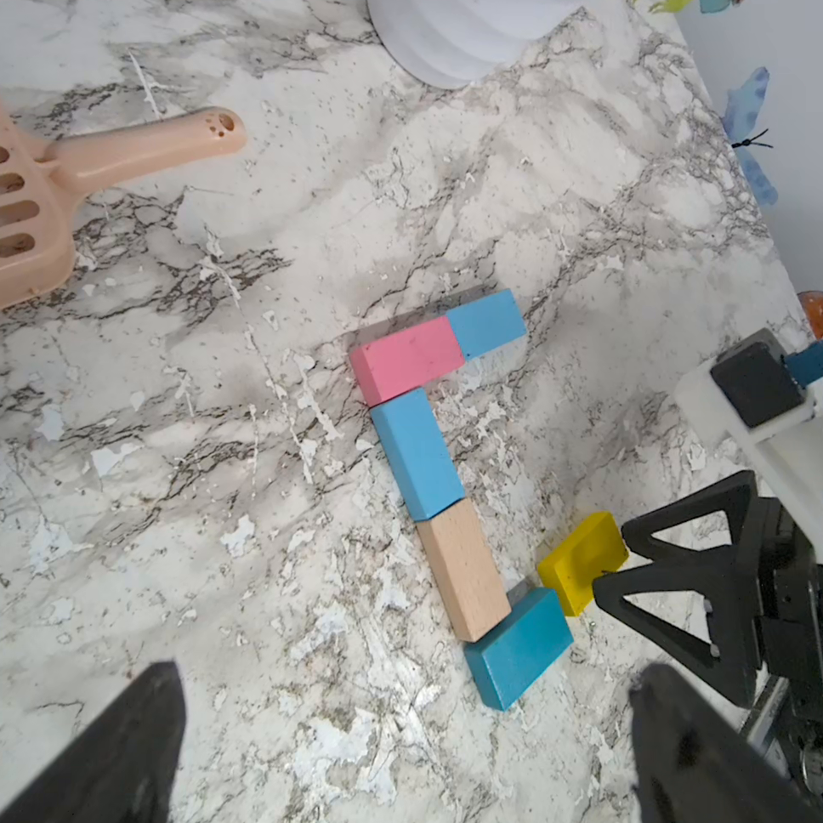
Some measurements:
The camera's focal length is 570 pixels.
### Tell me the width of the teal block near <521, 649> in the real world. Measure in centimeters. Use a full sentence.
The breadth of the teal block near <521, 649> is about 3.5 cm.

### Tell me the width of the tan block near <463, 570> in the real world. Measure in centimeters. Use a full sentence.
The breadth of the tan block near <463, 570> is about 3.3 cm.

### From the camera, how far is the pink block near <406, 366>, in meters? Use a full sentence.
The pink block near <406, 366> appears at a camera distance of 0.298 m.

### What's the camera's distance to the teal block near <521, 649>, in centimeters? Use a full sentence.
The range from the camera to the teal block near <521, 649> is 29.2 cm.

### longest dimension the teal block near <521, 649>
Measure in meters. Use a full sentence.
Measured end to end, the teal block near <521, 649> is approximately 0.061 m.

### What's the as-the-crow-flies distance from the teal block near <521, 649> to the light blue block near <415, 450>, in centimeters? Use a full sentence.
The straight-line distance between the teal block near <521, 649> and the light blue block near <415, 450> is 11.0 cm.

